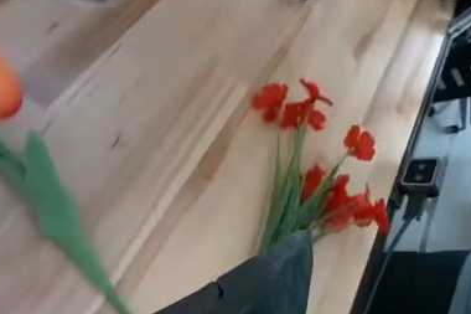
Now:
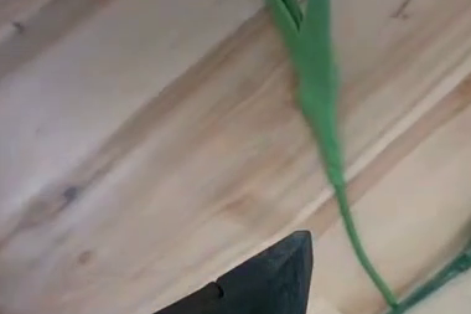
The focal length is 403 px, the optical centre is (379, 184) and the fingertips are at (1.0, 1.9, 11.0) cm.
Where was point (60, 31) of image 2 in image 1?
out of view
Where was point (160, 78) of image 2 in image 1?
out of view
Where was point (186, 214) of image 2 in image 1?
out of view
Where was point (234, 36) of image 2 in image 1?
out of view
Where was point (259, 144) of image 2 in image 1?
[11, 283]
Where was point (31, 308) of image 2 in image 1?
out of view
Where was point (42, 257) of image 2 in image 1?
out of view
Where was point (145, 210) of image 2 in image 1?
out of view
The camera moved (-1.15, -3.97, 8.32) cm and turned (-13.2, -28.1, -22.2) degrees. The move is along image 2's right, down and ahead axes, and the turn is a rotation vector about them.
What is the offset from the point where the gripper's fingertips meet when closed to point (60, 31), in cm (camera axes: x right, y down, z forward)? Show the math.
Match in image 1: out of view, so can't triangulate
Depth by eye ~ 13.6 cm
Right of the camera = (x - centre x) * depth / focal length = (60 - 379) * 13.6 / 403 = -10.8 cm
Down from the camera = (y - centre y) * depth / focal length = (31 - 184) * 13.6 / 403 = -5.2 cm
From the fingertips = (right, down, depth) - fingertips = (-10.8, -5.2, 13.6) - (1.0, 1.9, 11.0) = (-11.8, -7.1, 2.6) cm
Between the fingers? no
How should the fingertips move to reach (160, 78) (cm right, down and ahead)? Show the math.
Match in image 1: out of view, so can't triangulate
Depth by eye ~ 15.4 cm
Right of the camera = (x - centre x) * depth / focal length = (160 - 379) * 15.4 / 403 = -8.4 cm
Down from the camera = (y - centre y) * depth / focal length = (78 - 184) * 15.4 / 403 = -4.1 cm
From the fingertips = (right, down, depth) - fingertips = (-8.4, -4.1, 15.4) - (1.0, 1.9, 11.0) = (-9.4, -6.0, 4.4) cm
Between the fingers? no
